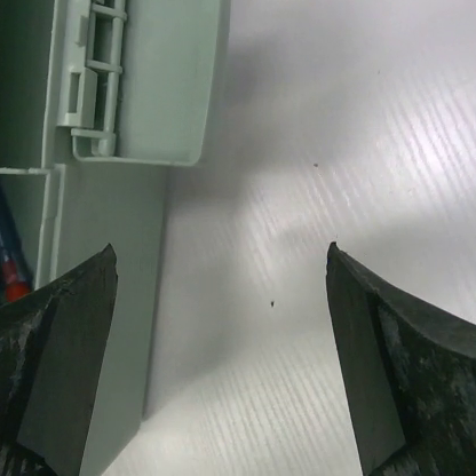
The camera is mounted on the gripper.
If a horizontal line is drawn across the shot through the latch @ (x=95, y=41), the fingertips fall below it.
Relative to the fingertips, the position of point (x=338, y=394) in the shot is lower.
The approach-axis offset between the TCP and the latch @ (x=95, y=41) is 0.073 metres.
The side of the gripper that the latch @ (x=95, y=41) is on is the left.
